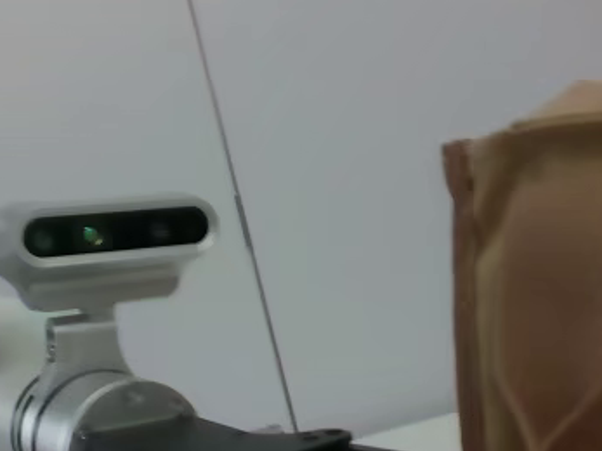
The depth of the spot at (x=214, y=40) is eight hundred seventeen millimetres.
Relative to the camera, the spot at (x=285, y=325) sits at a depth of eight hundred thirty-four millimetres.
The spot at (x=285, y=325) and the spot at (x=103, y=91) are two hundred thirty-one millimetres apart.
